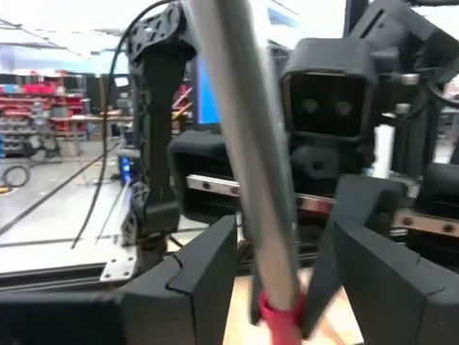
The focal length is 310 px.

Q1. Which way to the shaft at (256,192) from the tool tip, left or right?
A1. left

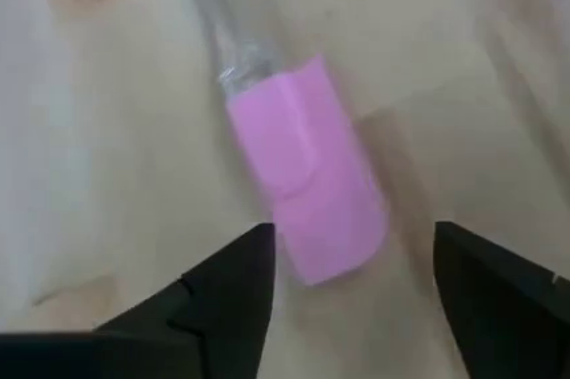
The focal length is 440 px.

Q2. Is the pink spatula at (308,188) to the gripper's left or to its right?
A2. left

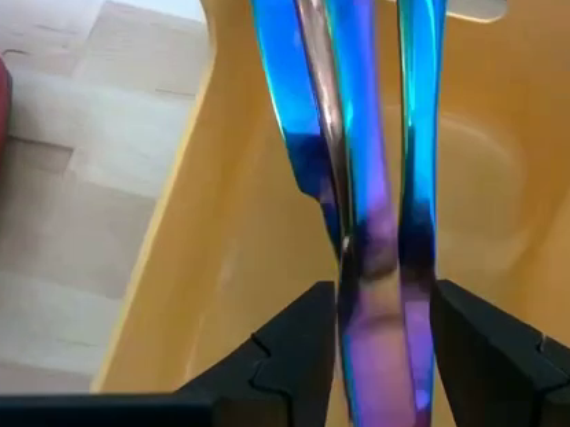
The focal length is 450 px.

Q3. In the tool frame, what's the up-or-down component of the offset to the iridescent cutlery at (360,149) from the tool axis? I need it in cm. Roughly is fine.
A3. up by 4

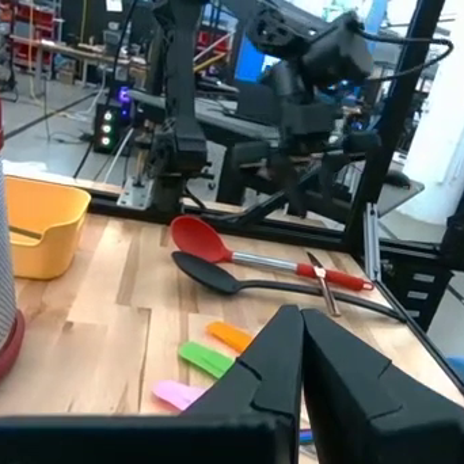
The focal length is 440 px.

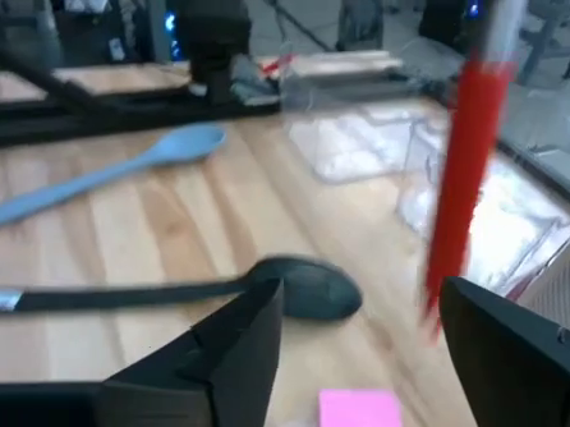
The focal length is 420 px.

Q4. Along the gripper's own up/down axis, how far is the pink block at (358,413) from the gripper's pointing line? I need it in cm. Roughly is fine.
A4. down by 17

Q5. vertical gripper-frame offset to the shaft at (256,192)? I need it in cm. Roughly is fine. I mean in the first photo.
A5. up by 2

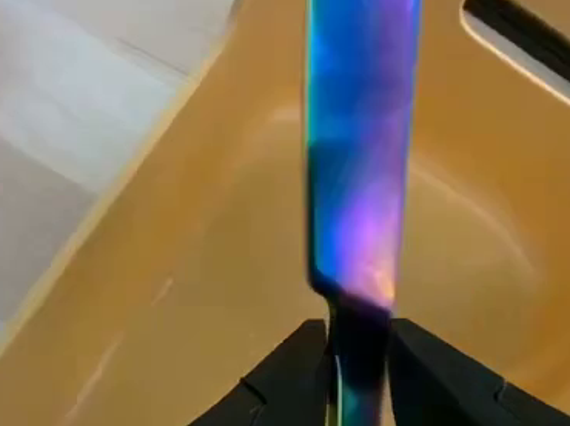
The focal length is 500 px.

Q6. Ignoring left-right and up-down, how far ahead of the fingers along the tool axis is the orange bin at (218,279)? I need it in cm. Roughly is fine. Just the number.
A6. 5

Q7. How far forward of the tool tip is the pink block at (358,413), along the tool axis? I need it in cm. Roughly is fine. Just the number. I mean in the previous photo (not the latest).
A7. 14

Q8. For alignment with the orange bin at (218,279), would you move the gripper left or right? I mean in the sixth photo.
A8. left

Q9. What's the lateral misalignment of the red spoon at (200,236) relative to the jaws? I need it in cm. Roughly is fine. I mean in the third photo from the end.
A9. left by 9

